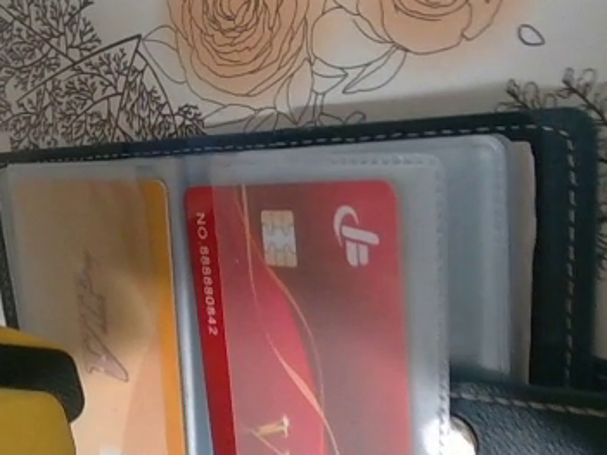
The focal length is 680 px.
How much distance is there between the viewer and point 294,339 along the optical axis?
0.133 m

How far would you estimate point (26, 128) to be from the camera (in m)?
0.184

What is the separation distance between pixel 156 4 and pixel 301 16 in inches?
1.53

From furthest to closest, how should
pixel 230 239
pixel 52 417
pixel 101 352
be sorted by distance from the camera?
1. pixel 101 352
2. pixel 230 239
3. pixel 52 417

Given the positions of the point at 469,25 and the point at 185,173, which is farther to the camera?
the point at 185,173

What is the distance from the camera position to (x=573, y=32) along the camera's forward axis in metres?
0.113

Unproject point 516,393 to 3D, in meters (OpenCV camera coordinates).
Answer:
(0.034, 0.027, 0.111)

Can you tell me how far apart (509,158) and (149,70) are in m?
0.087

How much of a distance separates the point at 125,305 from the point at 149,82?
0.053 m

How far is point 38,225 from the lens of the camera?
0.174 meters

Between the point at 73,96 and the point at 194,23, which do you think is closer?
the point at 194,23

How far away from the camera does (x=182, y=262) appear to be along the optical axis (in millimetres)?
149

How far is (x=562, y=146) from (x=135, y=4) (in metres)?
0.100

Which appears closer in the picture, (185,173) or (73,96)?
(185,173)

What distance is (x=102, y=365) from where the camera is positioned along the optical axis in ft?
0.547

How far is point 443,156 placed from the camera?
11.6 cm

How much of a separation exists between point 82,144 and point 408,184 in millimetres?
95

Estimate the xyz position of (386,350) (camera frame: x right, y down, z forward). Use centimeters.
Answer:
(1.5, 2.2, 12.1)

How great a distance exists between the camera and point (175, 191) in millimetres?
149

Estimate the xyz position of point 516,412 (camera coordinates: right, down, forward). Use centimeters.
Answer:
(3.4, 3.0, 11.1)

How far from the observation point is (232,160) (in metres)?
0.140

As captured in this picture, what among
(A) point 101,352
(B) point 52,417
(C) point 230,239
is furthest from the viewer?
(A) point 101,352

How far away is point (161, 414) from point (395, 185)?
0.083 metres
